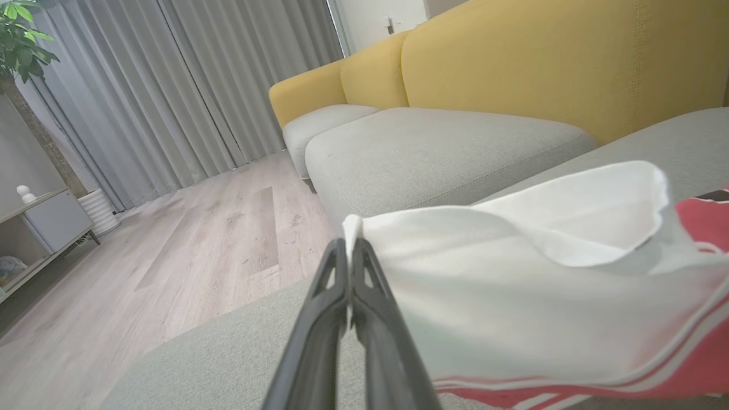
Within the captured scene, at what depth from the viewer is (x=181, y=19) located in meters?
2.866

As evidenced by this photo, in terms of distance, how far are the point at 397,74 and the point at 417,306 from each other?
1671mm

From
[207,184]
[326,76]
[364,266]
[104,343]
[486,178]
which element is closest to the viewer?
[364,266]

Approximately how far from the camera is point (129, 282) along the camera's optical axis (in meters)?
1.459

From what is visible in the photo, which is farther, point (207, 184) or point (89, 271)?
point (207, 184)

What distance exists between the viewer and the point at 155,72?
9.573ft

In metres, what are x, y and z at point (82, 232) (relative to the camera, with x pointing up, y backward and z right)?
(-0.198, -2.109, -2.078)

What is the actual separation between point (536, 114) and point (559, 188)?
876 mm

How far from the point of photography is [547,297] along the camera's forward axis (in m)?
0.098

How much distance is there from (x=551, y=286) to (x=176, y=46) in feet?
12.184

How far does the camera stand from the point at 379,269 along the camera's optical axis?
0.288ft

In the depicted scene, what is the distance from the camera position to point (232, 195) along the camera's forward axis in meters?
2.359

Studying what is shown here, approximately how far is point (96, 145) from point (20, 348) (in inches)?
96.60

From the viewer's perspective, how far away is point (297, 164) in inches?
72.38

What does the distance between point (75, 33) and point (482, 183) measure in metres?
3.807

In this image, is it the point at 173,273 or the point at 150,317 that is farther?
the point at 173,273

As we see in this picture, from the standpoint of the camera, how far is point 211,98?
10.282 ft

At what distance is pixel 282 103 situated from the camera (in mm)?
2593

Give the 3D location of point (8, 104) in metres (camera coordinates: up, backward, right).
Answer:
(0.804, -2.185, -2.787)

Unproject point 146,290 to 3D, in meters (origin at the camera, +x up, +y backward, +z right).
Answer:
(-0.391, -1.323, -0.994)

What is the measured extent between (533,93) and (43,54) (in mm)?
3168

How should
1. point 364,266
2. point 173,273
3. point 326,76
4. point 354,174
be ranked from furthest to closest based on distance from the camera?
point 326,76 > point 173,273 > point 354,174 > point 364,266

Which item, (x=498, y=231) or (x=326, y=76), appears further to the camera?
(x=326, y=76)
